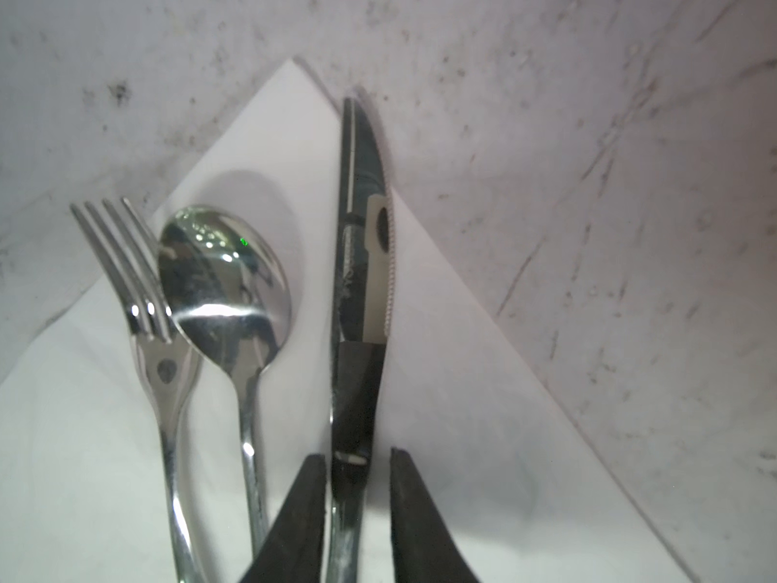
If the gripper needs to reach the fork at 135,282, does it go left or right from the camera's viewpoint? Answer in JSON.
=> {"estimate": "left"}
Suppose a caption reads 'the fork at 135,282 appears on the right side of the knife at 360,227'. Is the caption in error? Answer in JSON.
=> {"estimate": "yes"}
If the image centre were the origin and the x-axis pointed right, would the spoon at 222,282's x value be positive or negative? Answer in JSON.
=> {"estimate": "negative"}
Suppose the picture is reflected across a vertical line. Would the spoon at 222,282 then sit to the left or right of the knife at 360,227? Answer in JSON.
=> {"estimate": "right"}
